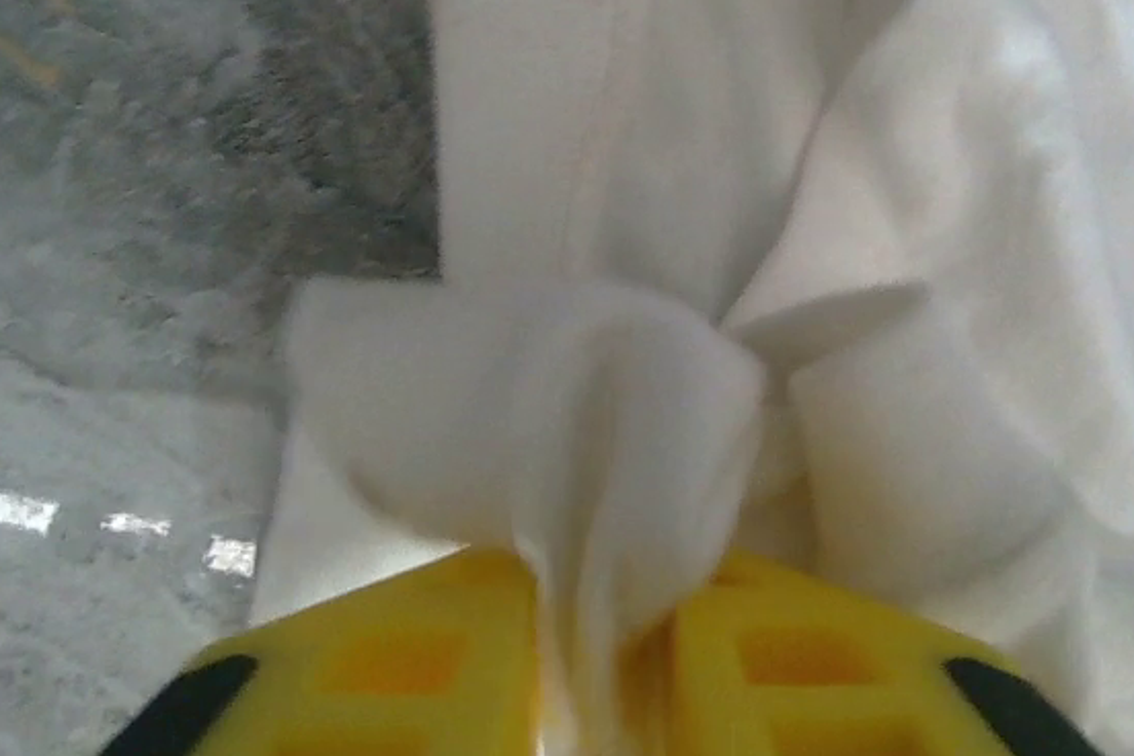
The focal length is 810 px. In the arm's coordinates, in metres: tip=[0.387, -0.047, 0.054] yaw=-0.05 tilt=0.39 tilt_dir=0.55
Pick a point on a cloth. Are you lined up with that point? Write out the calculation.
Cloth: at (853, 70)
Spot straight below the gripper: (598, 579)
Gap right in the image ≈ 0.044 m
Gap up in the image ≈ 0.057 m
Image right, in the arm's axes = (cos(yaw), sin(yaw)) = (cos(-0.05), sin(-0.05)) = (0.999, -0.050)
Image up, in the arm's axes = (-sin(yaw), cos(yaw)) = (0.050, 0.999)
Move = gap right · image right + gap up · image up = 0.044 · (0.999, -0.050) + 0.057 · (0.050, 0.999) = (0.047, 0.055) m
Target = tip + move = (0.387, -0.047) + (0.047, 0.055) = (0.434, 0.008) m
Distance to move = √(0.047² + 0.055²) = 0.072 m
Lined up (within 0.02 m)? 0.072 ≥ 0.02, so no
